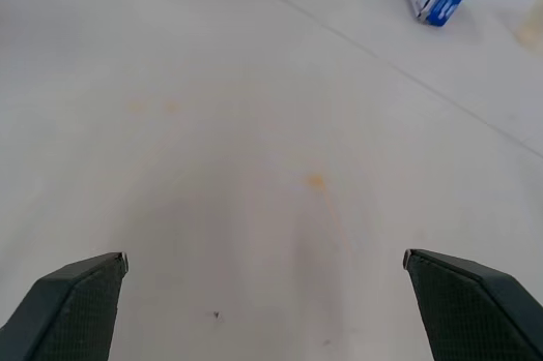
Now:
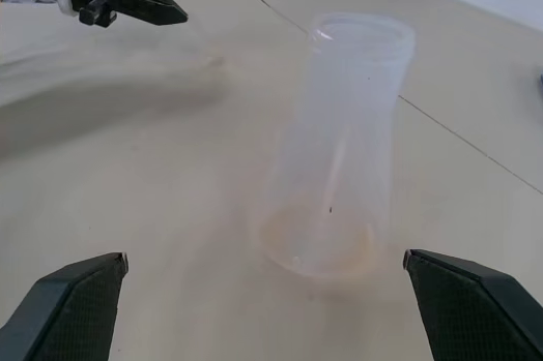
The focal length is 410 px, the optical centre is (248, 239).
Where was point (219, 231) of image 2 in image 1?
[71, 118]
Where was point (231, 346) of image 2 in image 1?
[89, 225]
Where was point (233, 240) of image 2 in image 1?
[89, 126]
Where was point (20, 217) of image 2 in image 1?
out of view
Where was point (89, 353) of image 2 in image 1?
on the gripper
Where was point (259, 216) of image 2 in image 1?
[119, 102]
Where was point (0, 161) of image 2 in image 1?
out of view
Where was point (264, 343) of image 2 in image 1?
[128, 220]
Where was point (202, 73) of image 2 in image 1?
out of view
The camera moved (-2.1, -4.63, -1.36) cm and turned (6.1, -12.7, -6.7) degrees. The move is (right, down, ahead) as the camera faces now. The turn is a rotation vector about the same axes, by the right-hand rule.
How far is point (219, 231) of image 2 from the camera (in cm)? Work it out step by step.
Match in image 1: (71, 118)
Lens distortion: small
With the camera's turn undone = (71, 118) rotated by (-6.1, 12.7, 6.7) degrees = (185, 157)
Disparity in y = 157 - 231 = -74 px
Pixels from centre = 157 - 239 = -82 px
Depth = (focal length × move down - pixels from centre × move ahead) / disparity = (410 × (-4.63) - (-82) × (-1.36)) / (-74) = (-1898.3 - 111.52) / (-74) = -2009.82 / (-74) = 27.2 cm
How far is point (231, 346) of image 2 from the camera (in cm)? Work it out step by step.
Match in image 1: (89, 225)
Lens distortion: small
With the camera's turn undone = (89, 225) rotated by (-6.1, 12.7, 6.7) degrees = (187, 256)
Disparity in y = 256 - 346 = -90 px
Pixels from centre = 256 - 239 = 17 px
Depth = (focal length × move down - pixels from centre × move ahead) / disparity = (410 × (-4.63) - 17 × (-1.36)) / (-90) = (-1898.3 - (-23.12)) / (-90) = -1875.18 / (-90) = 20.8 cm
